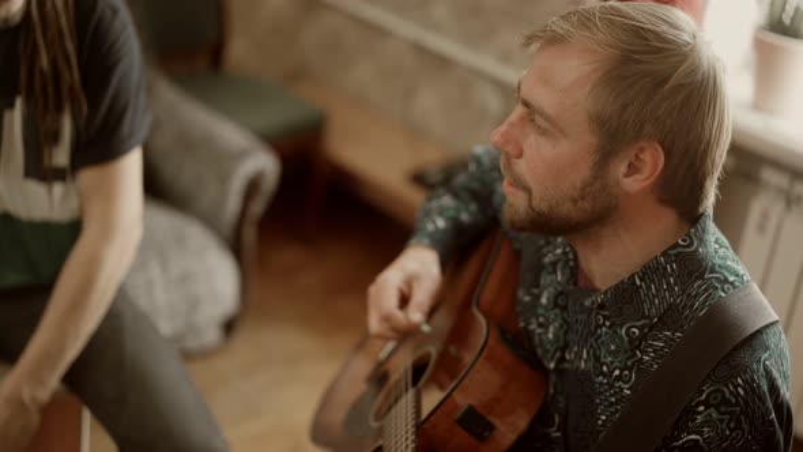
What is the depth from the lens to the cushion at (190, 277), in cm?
219.5
